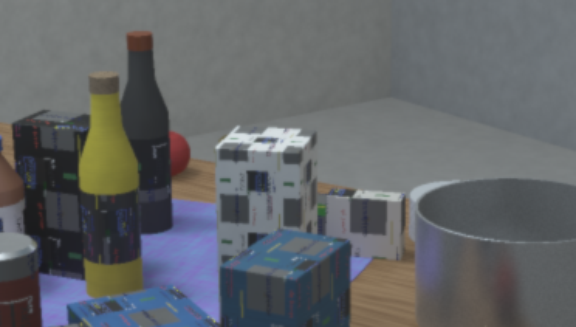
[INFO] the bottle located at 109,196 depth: 1.42 m
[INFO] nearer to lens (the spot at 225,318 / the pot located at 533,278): the spot at 225,318
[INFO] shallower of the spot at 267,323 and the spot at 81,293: the spot at 267,323
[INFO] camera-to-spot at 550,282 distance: 1.29 m
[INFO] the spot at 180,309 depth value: 1.34 m
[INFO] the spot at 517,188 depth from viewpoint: 1.47 m
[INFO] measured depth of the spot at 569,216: 1.45 m
